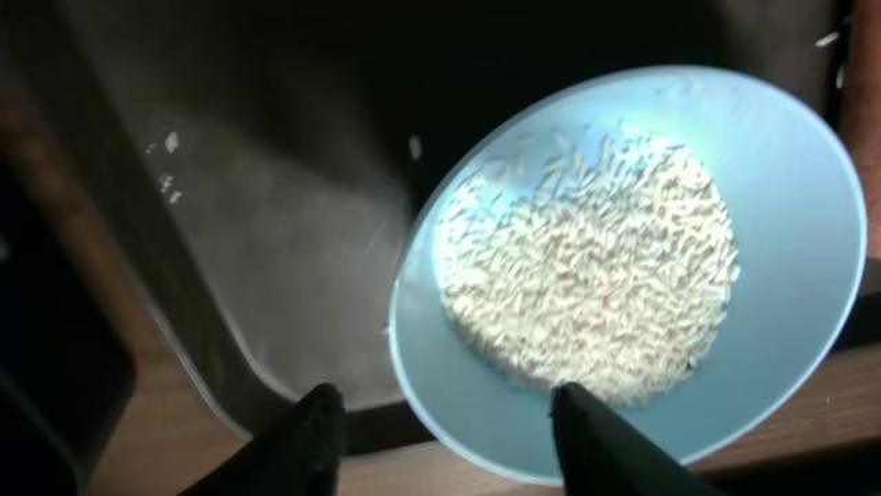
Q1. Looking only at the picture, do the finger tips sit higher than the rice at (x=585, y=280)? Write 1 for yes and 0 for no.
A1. 0.

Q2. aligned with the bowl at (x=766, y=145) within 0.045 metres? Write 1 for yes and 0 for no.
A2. 0

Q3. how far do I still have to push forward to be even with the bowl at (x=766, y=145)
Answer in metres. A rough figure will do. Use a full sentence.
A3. In the pointing direction, the distance still to close between the jaws and the bowl at (x=766, y=145) is 0.04 metres.

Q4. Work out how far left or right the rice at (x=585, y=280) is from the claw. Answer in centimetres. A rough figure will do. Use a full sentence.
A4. The off-center distance of the rice at (x=585, y=280) from the gripper centerline is 5 centimetres right.

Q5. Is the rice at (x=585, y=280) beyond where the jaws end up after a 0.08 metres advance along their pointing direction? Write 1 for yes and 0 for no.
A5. 0

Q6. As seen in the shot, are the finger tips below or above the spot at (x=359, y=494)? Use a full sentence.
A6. In the shot, the finger tips are above the spot at (x=359, y=494).

